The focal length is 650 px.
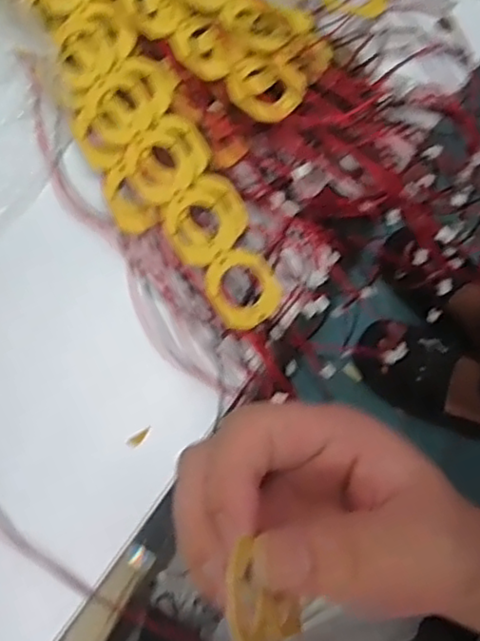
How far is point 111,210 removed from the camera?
348mm

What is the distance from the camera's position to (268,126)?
351mm

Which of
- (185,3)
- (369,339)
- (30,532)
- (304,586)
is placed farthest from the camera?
(369,339)

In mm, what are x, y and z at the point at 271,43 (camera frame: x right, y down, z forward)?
(16, -149, 351)

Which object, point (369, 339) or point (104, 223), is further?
point (369, 339)

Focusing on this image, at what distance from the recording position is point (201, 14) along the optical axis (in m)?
0.352

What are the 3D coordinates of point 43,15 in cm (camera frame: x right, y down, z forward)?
(-11.0, -16.9, 35.2)

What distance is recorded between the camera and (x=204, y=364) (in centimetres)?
33.4

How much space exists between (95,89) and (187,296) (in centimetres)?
12.3

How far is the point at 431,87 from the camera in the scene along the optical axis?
0.382 metres

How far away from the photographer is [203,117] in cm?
34.8

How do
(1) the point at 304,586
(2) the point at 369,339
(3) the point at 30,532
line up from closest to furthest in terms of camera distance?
(1) the point at 304,586, (3) the point at 30,532, (2) the point at 369,339

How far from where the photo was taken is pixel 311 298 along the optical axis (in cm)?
35.0

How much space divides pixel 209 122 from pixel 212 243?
2.70 inches

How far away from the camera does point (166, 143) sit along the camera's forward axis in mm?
339

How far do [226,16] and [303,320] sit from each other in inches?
6.64

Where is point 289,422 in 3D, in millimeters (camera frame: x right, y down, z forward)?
(17, 36, 236)

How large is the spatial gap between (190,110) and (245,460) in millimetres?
204

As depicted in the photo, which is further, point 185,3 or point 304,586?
point 185,3

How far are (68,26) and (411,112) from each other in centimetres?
19.6

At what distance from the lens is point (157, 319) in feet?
1.128

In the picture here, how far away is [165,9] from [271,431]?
246 millimetres
